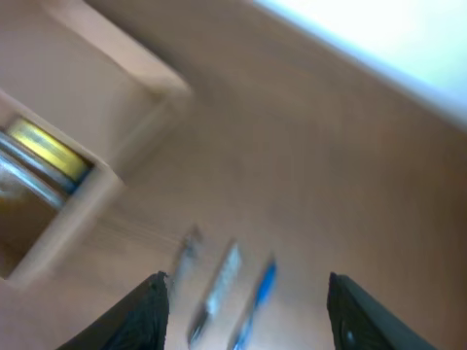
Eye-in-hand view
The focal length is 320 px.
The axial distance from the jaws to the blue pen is 23.3 centimetres.
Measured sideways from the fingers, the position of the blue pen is 0.5 centimetres to the left.
